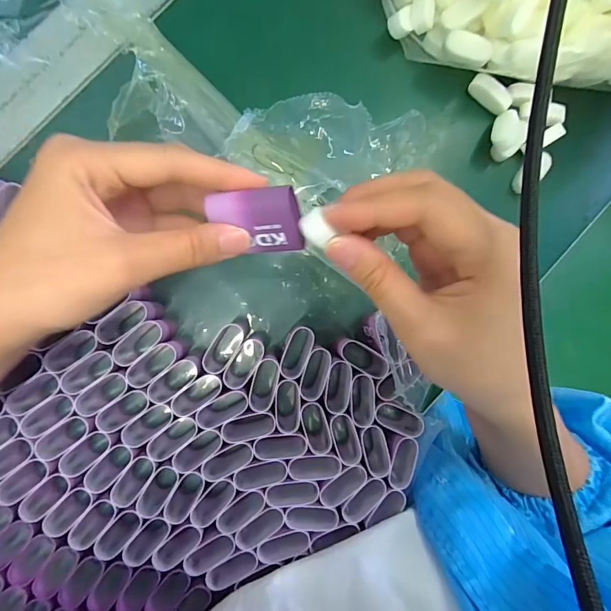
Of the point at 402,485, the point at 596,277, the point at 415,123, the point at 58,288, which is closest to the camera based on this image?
the point at 58,288

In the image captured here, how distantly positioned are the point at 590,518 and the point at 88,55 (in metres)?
0.455

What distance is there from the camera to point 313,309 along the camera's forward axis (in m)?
0.297

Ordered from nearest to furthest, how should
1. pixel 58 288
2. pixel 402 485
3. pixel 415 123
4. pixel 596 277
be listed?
pixel 58 288 → pixel 402 485 → pixel 415 123 → pixel 596 277

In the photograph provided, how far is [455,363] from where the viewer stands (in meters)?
0.174

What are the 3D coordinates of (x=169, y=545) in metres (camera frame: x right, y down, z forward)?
(-0.090, 0.159, 0.262)

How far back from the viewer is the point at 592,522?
0.796ft

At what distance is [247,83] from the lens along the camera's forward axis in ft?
0.978

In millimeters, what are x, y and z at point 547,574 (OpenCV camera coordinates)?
(118, 131, 193)

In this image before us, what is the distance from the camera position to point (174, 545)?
0.263m

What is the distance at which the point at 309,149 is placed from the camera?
27.9cm

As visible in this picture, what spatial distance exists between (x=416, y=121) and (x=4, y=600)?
426 mm

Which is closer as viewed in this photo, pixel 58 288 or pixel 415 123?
pixel 58 288

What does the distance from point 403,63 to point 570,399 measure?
280 mm

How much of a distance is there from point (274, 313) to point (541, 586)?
21.7 centimetres

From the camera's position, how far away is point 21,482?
0.254 m

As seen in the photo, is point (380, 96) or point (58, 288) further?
point (380, 96)

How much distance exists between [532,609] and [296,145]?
28.7 centimetres

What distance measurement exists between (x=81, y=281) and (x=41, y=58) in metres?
0.225

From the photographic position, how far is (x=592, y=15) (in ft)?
0.877

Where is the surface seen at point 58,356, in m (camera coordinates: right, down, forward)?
(-0.160, 0.033, 0.257)

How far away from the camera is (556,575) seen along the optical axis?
189 mm

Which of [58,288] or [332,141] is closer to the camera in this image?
[58,288]
